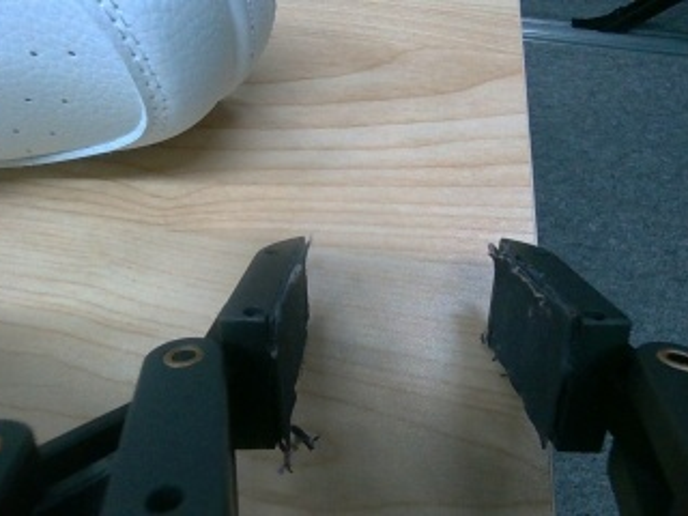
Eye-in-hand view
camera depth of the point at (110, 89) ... 4 in
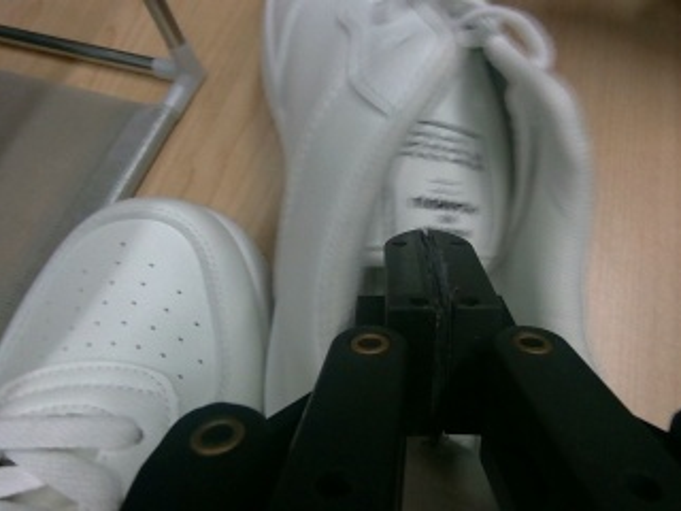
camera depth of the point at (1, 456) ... 5 in
